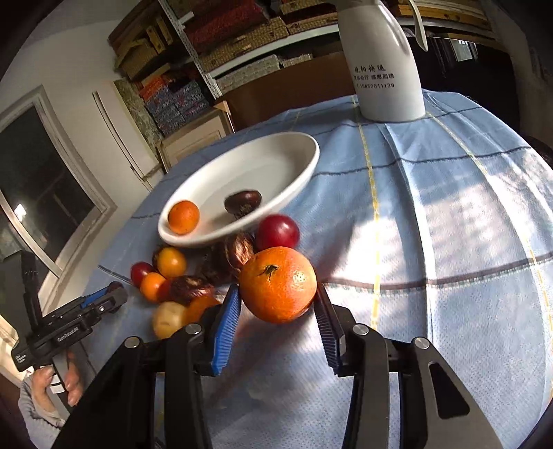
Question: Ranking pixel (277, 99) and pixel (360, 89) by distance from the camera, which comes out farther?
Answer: pixel (277, 99)

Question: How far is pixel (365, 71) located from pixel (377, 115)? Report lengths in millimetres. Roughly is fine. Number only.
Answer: 87

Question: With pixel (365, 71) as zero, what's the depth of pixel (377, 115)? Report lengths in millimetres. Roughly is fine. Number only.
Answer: 54

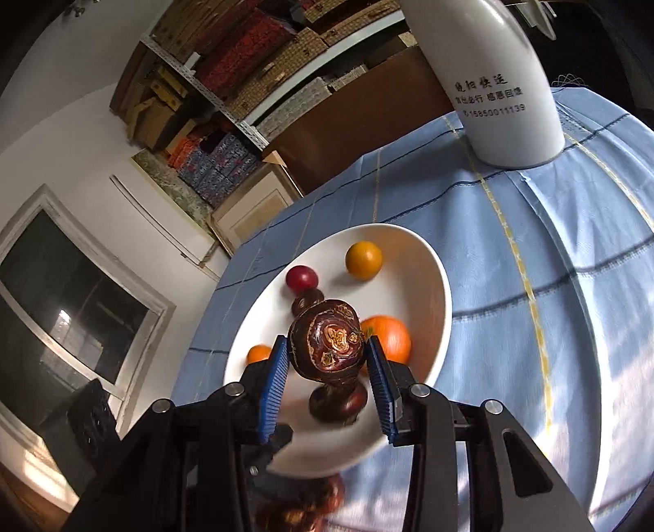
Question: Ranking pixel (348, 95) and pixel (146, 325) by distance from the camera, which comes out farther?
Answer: pixel (146, 325)

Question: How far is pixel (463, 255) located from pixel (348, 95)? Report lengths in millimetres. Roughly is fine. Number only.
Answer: 957

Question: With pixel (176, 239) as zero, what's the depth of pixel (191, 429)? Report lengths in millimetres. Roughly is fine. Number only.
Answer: -1207

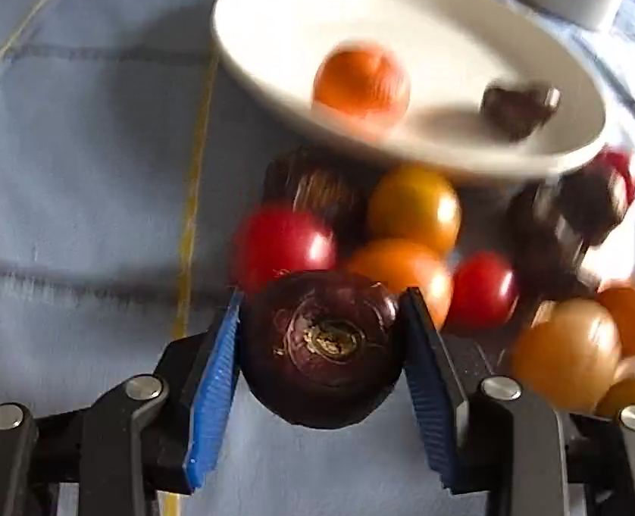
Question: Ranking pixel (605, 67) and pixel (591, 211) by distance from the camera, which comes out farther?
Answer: pixel (605, 67)

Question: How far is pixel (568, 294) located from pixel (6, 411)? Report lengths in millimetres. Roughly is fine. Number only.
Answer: 182

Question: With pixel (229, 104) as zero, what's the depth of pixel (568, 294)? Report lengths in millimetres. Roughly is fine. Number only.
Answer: -77

